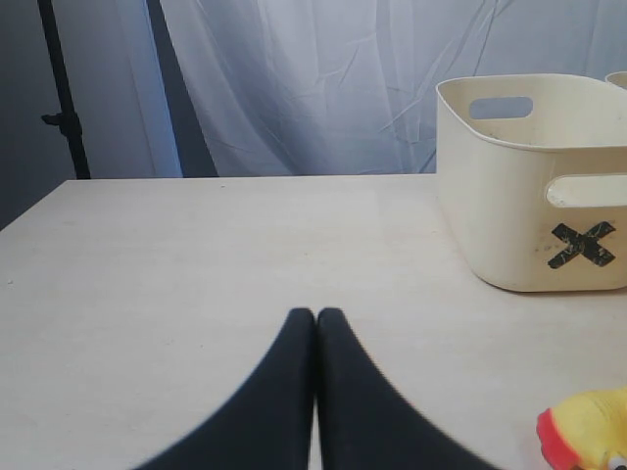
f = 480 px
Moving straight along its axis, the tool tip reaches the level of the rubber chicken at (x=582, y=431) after 0.117 metres.
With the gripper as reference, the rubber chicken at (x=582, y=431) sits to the right.
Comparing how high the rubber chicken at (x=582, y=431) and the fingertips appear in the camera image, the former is lower.
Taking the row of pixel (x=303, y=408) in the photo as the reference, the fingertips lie above it.
